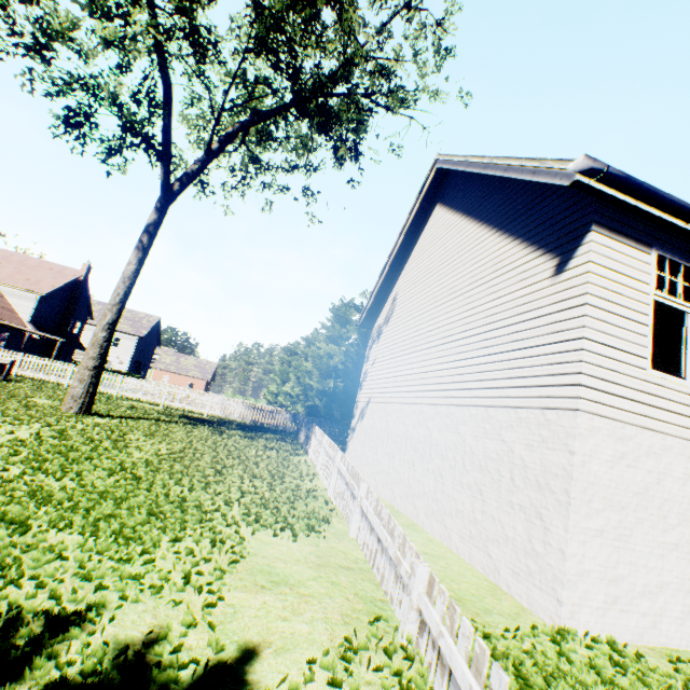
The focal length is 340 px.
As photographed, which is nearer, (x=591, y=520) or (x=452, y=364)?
(x=591, y=520)

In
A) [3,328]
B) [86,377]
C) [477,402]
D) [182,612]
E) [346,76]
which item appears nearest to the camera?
[182,612]

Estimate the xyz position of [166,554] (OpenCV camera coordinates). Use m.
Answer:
(-2.01, 2.36, 3.89)

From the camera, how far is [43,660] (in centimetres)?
231

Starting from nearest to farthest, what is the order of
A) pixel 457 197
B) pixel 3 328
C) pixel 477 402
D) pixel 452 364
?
pixel 477 402 → pixel 452 364 → pixel 457 197 → pixel 3 328

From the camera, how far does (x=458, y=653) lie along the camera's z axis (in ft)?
7.97

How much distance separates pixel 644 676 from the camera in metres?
3.57

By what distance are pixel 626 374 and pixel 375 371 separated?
27.9ft

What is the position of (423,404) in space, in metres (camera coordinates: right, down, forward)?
(1.96, 1.50, 8.66)

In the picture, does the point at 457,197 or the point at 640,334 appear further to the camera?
the point at 457,197

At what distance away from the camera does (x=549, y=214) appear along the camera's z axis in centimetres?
609

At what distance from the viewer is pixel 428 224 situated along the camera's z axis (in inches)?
458

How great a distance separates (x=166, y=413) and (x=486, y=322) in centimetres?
1708

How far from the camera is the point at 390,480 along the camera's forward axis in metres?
9.28

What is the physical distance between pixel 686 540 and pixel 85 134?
1818 cm

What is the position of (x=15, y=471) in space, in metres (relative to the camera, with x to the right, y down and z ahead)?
(-4.97, 1.91, 5.20)

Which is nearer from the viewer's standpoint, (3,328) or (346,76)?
(346,76)

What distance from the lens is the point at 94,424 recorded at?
34.2ft

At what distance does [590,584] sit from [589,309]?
3523 mm

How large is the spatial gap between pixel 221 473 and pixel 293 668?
5558 mm

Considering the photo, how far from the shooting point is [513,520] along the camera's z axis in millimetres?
5082

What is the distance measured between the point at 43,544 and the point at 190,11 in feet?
59.5

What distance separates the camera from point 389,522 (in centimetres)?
442
